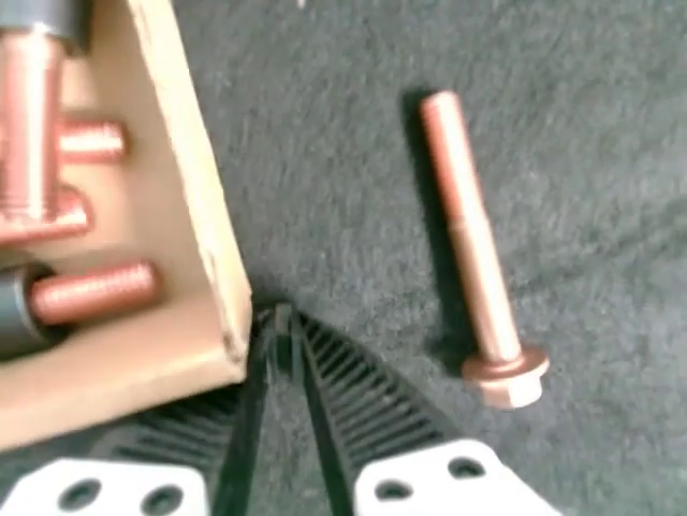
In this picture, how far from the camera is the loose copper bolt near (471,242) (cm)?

13.3 cm

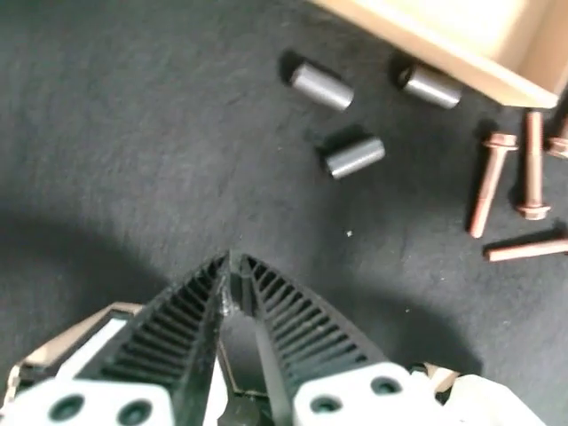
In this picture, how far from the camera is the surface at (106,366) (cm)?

8.2 cm

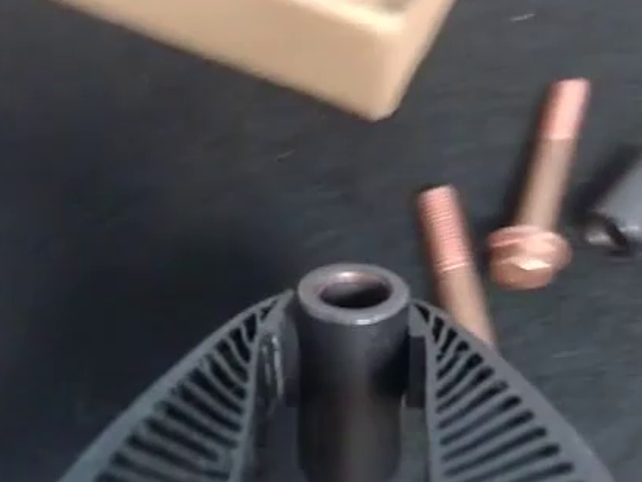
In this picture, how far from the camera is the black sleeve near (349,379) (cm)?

12.2 cm

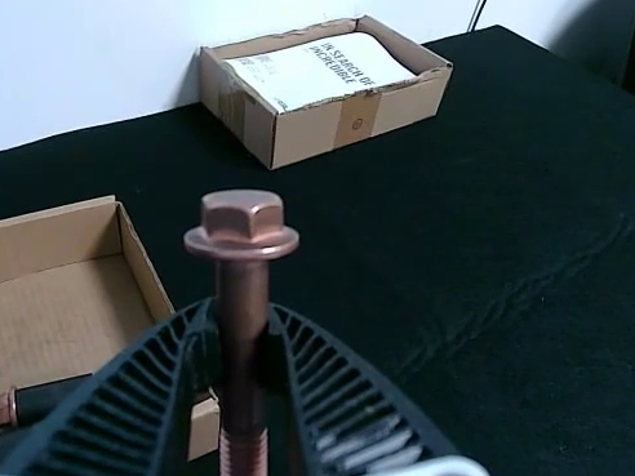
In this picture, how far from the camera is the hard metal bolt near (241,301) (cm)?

10.9 cm

